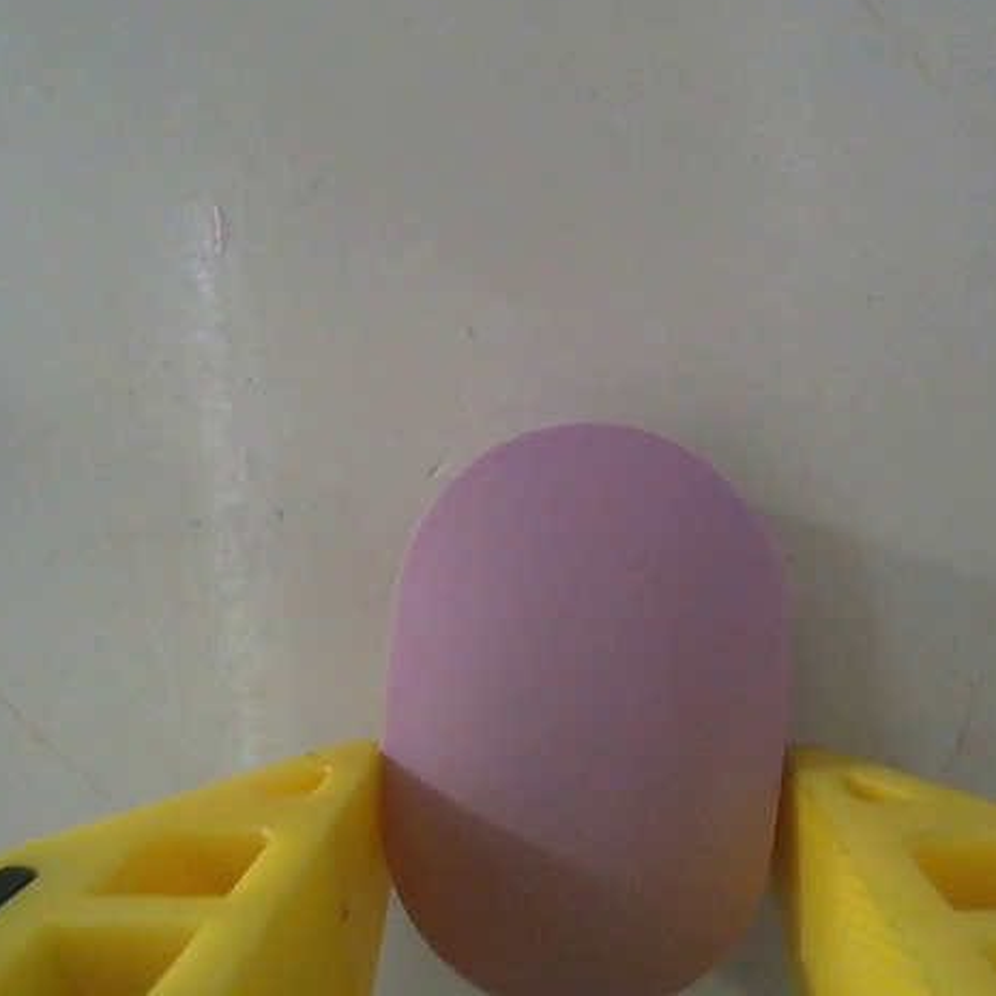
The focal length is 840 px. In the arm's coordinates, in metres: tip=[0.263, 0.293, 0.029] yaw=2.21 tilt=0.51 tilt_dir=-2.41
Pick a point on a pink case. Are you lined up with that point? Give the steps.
Pink case: at (587, 653)
Where the gripper would land: (583, 783)
Error right in the image: about 0.001 m
Error up in the image: about 0.016 m
Image right, in the arm's axes = (cos(yaw), sin(yaw)) = (cos(2.21), sin(2.21)) = (-0.597, 0.803)
Image up, in the arm's axes = (-sin(yaw), cos(yaw)) = (-0.803, -0.597)
Move = error right * image right + error up * image up = 0.001 * (-0.597, 0.803) + 0.016 * (-0.803, -0.597) = (-0.013, -0.009) m
New position = tip + move = (0.263, 0.293) + (-0.013, -0.009) = (0.250, 0.284) m
Distance to move = sqrt((-0.013)^2 + (-0.009)^2) = 0.016 m
Lined up (within 0.02 m)? 0.016 < 0.02, so yes
